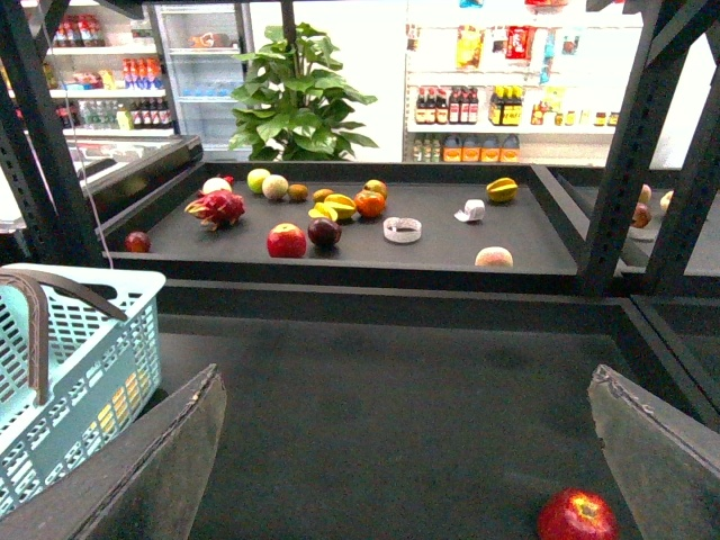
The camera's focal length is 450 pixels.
Q: Using the camera axes x right, y forward, z up, what are the x, y, z coordinates of the glossy round red apple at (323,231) in meters?
A: [-0.089, 1.084, 0.107]
